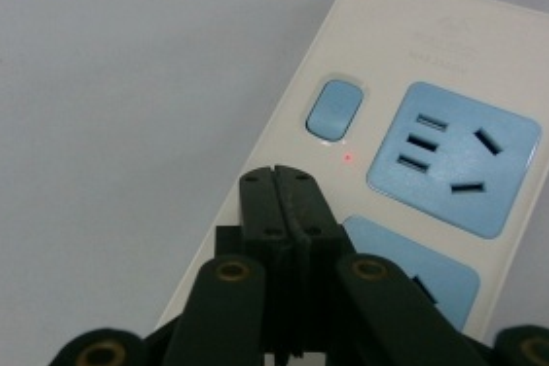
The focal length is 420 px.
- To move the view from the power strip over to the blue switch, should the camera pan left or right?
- left
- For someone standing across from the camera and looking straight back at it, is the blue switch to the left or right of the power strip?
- right
